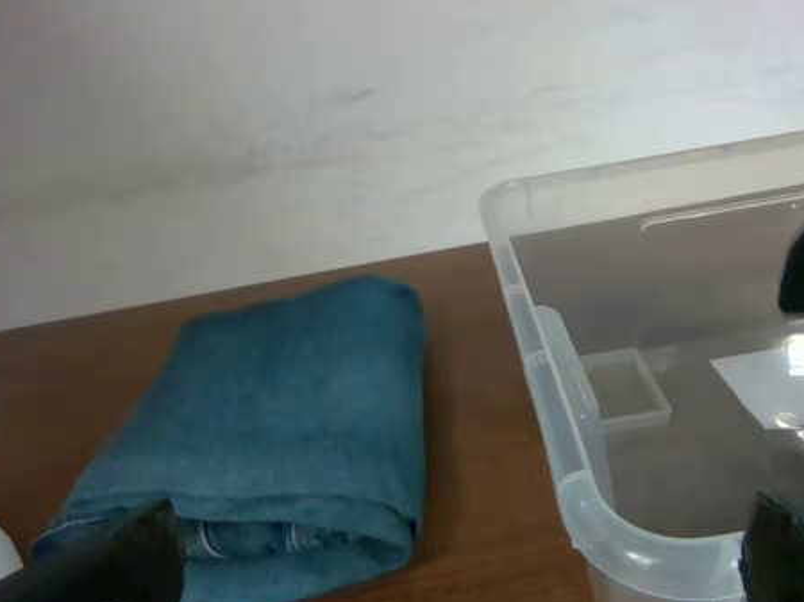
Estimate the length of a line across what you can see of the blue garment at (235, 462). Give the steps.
Actual span ≈ 19.2 cm
Edges: (62, 507), (422, 414)
Span in the image = √((422 − 62)² + (507 − 414)²) = 372 px
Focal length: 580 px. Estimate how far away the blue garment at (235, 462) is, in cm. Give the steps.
Distance = focal length × actual span / span in the image = 580 × 19.2 / 372 = 29.9 cm
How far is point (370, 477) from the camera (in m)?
0.288
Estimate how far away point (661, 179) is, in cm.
35.2
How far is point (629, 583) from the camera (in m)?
0.132
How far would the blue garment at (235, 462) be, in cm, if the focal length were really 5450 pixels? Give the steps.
Distance = focal length × actual span / span in the image = 5450 × 19.2 / 372 = 281.3 cm
